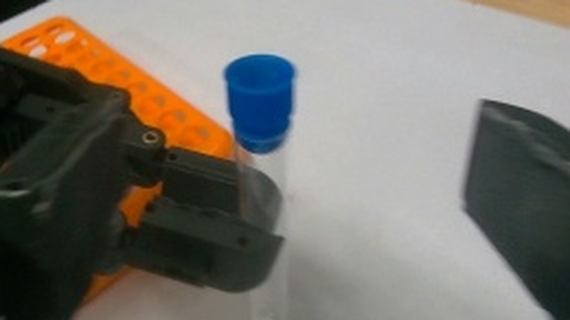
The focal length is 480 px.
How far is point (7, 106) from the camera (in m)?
0.15
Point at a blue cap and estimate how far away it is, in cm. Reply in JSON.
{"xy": [259, 75], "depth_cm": 11.0}
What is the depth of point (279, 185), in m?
0.12
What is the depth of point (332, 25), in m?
0.43
